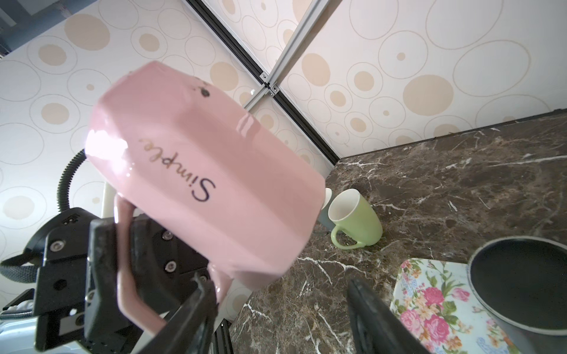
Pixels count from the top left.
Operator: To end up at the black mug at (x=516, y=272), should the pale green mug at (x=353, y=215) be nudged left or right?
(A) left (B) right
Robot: (B)
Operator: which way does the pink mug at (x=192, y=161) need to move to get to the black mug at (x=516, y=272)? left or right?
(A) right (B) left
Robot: (A)
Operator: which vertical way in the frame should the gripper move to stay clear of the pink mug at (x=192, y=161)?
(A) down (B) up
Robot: (A)
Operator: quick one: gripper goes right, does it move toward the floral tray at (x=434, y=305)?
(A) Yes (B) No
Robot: (A)
